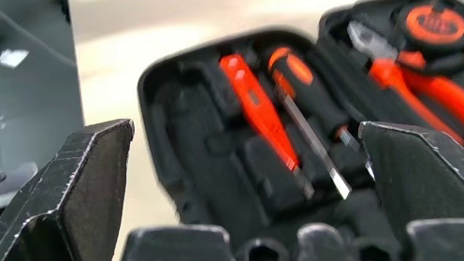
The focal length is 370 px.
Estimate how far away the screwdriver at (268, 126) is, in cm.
24.2
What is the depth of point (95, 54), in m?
0.319
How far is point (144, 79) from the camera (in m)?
0.256
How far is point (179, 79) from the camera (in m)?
0.278
